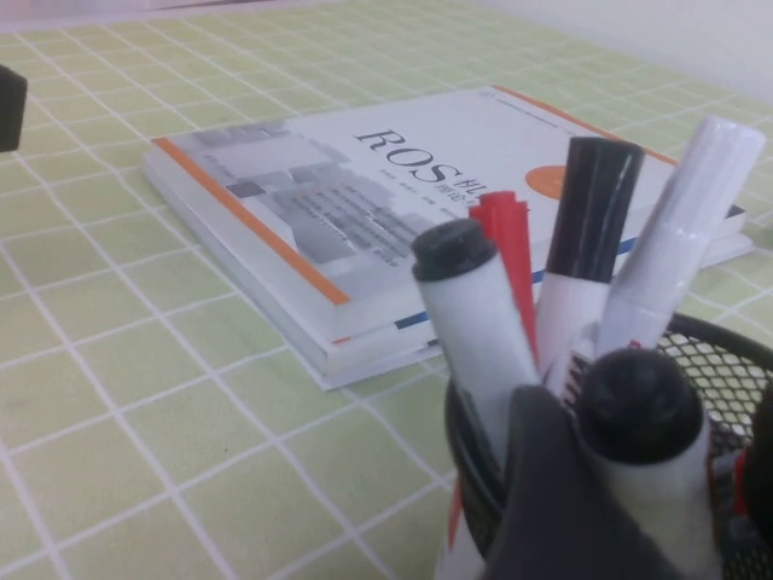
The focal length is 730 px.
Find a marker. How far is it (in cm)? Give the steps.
Position in the image: (650, 284)
Opposite edges: (645, 225), (702, 256)
Span in the image = √((702 - 645)² + (256 - 225)²) = 65 px
Actual span ≈ 1.4 cm
Depth = focal length × actual span / span in the image = 730 × 1.4 / 65 = 15.7 cm
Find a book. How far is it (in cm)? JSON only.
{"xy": [309, 206], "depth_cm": 36.0}
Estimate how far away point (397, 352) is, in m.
0.32
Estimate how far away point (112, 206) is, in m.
0.41
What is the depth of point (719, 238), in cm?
42.9
